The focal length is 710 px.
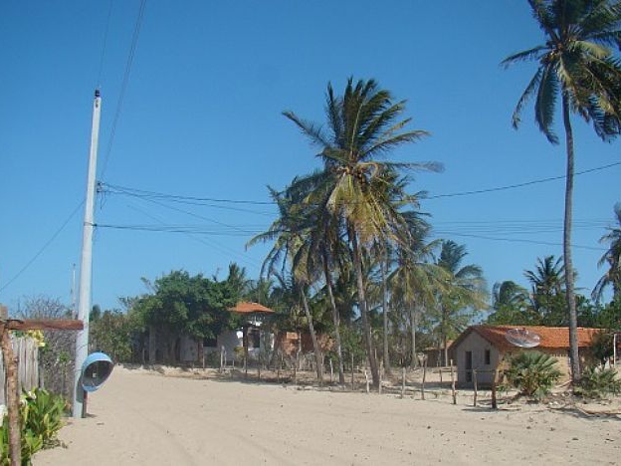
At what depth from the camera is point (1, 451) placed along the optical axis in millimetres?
9004

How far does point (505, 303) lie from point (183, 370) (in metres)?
27.7

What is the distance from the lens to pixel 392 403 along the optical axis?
23.9m

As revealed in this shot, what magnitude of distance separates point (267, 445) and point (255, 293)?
53986 millimetres

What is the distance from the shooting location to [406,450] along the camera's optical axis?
1316 cm

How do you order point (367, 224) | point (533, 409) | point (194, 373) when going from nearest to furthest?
1. point (533, 409)
2. point (367, 224)
3. point (194, 373)

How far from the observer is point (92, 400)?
23.6 m

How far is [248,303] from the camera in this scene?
58826 mm

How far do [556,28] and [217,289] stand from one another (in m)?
29.9

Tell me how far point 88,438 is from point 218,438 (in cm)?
259

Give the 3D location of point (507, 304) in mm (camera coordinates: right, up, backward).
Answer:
(16355, -5922, -58247)

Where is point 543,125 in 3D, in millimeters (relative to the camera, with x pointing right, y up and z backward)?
(8463, 3879, -25349)

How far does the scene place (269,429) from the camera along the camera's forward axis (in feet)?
53.4

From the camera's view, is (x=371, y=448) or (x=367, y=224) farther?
(x=367, y=224)

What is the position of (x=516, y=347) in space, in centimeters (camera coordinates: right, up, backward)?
(903, -501, -3074)

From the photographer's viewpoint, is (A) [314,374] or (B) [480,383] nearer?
(B) [480,383]

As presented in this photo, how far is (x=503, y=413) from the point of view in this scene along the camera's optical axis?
63.8 feet

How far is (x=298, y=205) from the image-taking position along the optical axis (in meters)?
33.1

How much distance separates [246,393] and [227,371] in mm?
18364

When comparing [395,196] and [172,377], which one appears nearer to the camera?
[395,196]

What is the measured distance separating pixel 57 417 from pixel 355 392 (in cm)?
1850

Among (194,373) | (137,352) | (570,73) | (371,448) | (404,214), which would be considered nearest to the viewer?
(371,448)

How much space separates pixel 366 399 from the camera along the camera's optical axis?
85.0ft
